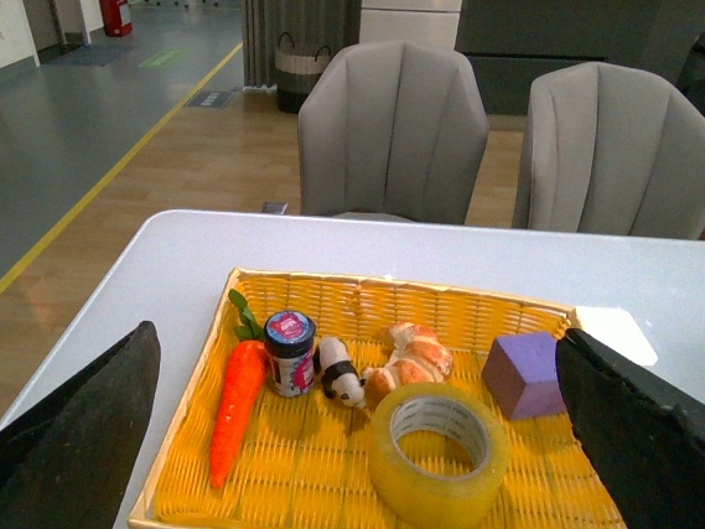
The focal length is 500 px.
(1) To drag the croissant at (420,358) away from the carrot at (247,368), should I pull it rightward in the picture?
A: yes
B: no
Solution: A: yes
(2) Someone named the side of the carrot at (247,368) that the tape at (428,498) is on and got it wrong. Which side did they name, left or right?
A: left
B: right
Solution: A: left
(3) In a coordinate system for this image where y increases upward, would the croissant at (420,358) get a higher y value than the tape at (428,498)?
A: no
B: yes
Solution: B: yes
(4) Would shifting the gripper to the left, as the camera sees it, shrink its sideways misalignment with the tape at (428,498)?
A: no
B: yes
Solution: A: no
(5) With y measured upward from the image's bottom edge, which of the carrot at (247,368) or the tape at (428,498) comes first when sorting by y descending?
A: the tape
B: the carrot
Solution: B: the carrot
